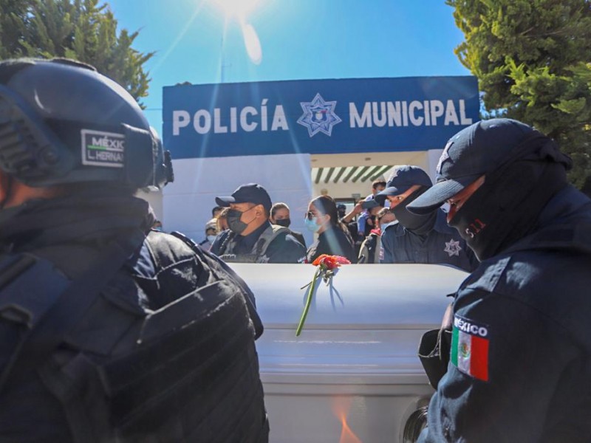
Taking depth into account, the black baseball cap at (482, 156) and the black face mask at (507, 206) are ten centimetres apart.
The distance between the camera and the black baseball cap at (482, 156) comes out to ninety-eight centimetres.
distance from the bouquet on casket at (326, 275) to the spot at (35, 269) is roughly seventy-four centimetres
Looking at the bouquet on casket and the black face mask at (507, 206), what sits nearer the lens is the black face mask.
Straight-line distance, the spot at (91, 110) to the spot at (357, 332): seventy-three centimetres.
The spot at (91, 110) appears at a camera distance of eighty-four centimetres.
The distance between the lens and the spot at (504, 221) is ninety-six centimetres.
